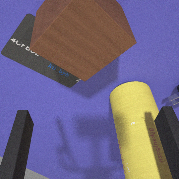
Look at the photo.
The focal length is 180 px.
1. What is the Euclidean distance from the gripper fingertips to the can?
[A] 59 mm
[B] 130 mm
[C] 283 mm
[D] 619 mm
[A] 59 mm
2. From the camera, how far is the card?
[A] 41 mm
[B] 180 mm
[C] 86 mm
[B] 180 mm
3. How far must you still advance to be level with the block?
19 mm
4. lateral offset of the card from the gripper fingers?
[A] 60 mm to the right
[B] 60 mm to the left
[B] 60 mm to the left
